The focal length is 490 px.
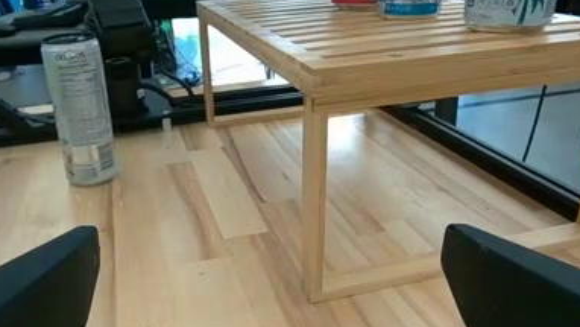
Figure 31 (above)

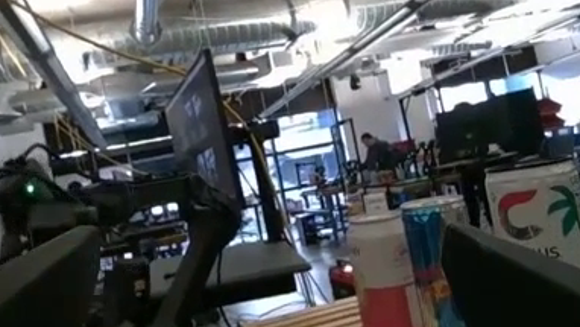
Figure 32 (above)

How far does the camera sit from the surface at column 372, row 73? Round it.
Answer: 223 in
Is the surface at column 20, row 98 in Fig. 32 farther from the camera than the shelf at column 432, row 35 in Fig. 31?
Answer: yes
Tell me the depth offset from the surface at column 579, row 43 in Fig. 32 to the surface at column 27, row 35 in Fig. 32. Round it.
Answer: -91 in
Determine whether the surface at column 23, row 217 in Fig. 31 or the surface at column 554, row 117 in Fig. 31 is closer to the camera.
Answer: the surface at column 23, row 217 in Fig. 31
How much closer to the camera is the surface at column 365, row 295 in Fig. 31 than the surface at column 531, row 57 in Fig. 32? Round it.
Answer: 209 in
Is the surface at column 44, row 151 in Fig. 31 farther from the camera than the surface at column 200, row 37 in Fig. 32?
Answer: no
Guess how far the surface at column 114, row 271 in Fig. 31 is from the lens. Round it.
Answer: 15 in
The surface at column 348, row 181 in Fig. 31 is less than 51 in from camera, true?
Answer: yes
